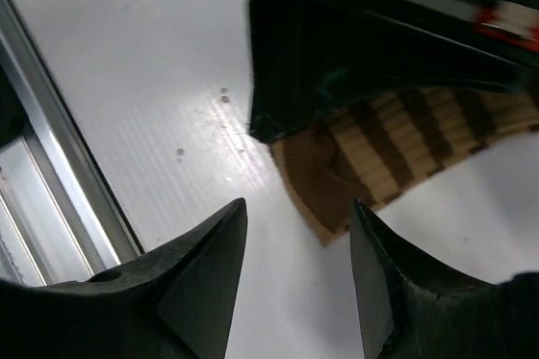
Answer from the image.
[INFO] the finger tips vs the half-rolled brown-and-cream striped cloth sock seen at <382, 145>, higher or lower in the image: Lower
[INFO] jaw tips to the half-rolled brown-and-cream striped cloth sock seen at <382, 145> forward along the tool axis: 1.9 inches
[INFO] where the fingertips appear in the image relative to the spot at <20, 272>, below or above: Above
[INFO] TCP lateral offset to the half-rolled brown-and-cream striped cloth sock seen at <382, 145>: Right by 1.6 inches
